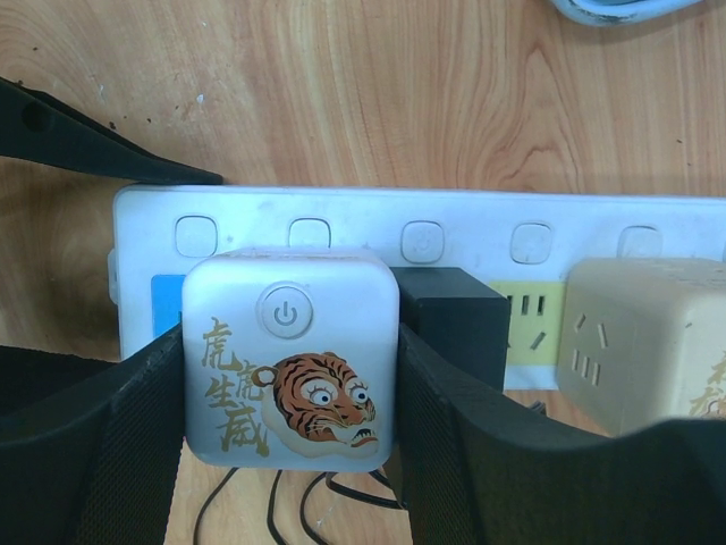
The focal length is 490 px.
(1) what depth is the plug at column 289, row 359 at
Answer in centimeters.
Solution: The plug at column 289, row 359 is at a depth of 12.2 cm.
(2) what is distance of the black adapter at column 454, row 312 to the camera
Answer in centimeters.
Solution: Looking through the camera, the black adapter at column 454, row 312 is about 14.5 cm away.
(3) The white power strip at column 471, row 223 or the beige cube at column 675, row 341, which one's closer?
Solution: Looking at the beige cube at column 675, row 341 and the white power strip at column 471, row 223, what sits nearer the lens is the beige cube.
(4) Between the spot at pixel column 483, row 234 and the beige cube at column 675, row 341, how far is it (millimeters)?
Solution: The real-world distance between the beige cube at column 675, row 341 and the spot at pixel column 483, row 234 is approximately 68 mm.
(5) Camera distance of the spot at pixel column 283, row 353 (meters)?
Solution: Relative to the camera, the spot at pixel column 283, row 353 sits at a depth of 0.122 m.
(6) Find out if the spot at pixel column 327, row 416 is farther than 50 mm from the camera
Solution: Yes
